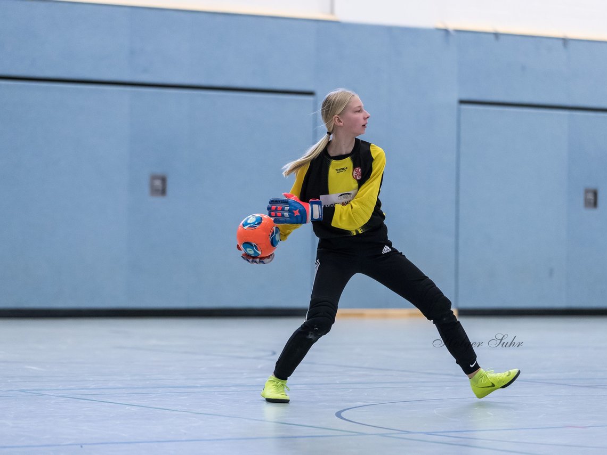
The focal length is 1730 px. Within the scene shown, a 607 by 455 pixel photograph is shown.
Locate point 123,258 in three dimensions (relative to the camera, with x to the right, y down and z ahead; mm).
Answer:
(-2450, 417, 23551)

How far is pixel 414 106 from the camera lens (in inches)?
995

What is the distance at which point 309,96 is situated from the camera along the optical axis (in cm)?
2467

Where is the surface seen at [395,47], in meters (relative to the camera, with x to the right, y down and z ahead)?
(1.34, -2.61, 25.15)

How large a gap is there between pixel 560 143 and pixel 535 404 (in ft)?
57.8

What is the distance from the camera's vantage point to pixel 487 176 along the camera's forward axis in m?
25.9

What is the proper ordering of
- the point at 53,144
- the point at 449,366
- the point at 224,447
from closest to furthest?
the point at 224,447
the point at 449,366
the point at 53,144

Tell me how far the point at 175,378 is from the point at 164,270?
12608 mm

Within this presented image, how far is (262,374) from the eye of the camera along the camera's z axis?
38.9 feet

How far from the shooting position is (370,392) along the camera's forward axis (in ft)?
33.0

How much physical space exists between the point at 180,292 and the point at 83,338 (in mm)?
6693

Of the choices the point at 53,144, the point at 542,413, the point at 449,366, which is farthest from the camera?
the point at 53,144

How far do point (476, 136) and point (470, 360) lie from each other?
16.5m

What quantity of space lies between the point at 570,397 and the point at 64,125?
14282 mm

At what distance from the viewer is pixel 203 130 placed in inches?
941

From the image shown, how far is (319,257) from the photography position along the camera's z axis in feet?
32.0

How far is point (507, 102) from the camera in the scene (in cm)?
2612

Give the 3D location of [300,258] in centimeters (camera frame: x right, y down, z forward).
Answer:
(-5, 44, 2458)

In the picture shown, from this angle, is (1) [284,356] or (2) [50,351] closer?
(1) [284,356]

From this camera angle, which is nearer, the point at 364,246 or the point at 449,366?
the point at 364,246

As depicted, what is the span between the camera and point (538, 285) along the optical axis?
26369 millimetres

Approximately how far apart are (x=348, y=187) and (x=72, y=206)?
1394 cm

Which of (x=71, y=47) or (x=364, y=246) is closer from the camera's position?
(x=364, y=246)
